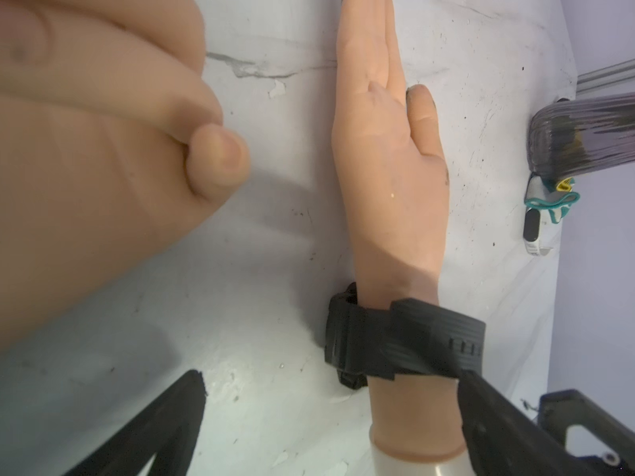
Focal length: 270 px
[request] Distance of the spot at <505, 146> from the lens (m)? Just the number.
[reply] 0.320
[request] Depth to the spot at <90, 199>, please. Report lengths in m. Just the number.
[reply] 0.068
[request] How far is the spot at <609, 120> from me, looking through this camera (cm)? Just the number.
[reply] 31.9
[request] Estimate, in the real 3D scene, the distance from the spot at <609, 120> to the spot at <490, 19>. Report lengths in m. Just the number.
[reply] 0.210
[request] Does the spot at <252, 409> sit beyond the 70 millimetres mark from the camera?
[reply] yes
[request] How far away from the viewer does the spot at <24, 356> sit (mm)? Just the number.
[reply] 85
